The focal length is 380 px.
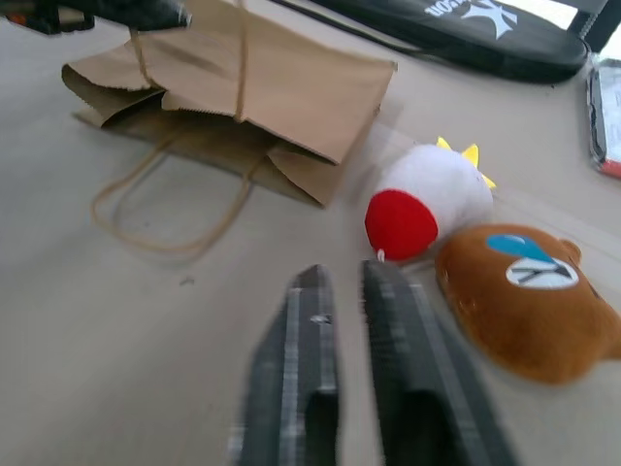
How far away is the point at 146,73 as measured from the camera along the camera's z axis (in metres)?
0.29

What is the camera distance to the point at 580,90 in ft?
1.55

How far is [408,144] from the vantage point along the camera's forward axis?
0.34 m

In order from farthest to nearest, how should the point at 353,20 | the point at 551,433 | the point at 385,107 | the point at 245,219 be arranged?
the point at 353,20 → the point at 385,107 → the point at 245,219 → the point at 551,433

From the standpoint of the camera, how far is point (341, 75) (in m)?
0.35

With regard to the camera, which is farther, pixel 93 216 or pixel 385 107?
pixel 385 107

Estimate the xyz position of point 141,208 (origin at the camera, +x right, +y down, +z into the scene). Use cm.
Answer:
(-10.9, -1.6, 25.3)

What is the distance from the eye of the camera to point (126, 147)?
11.37 inches

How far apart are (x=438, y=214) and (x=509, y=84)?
335 mm

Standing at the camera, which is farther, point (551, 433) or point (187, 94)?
point (187, 94)

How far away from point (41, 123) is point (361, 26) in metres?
0.42

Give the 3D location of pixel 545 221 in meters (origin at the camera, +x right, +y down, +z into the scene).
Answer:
(0.185, -0.008, 0.292)

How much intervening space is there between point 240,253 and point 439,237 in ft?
0.41

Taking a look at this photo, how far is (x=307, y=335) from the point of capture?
6.8 centimetres

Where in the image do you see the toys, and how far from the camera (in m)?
(428, 208), 0.228 m

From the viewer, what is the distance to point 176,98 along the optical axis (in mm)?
280

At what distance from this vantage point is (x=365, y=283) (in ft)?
0.29

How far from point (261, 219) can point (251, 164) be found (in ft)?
0.17
